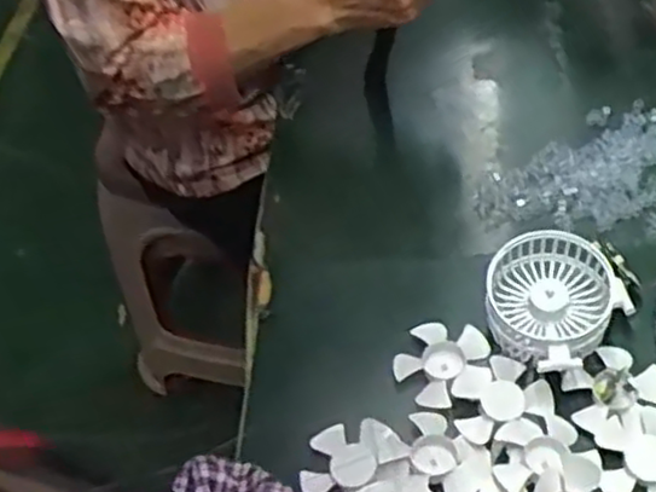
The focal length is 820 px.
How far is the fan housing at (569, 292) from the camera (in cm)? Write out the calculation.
Edges: (485, 307), (634, 307)
Actual span ≈ 10.8 cm
Span in the image = 634 - 485 = 149 px
Depth = focal length · actual span / span in the image = 820 · 10.8 / 149 = 59.4 cm
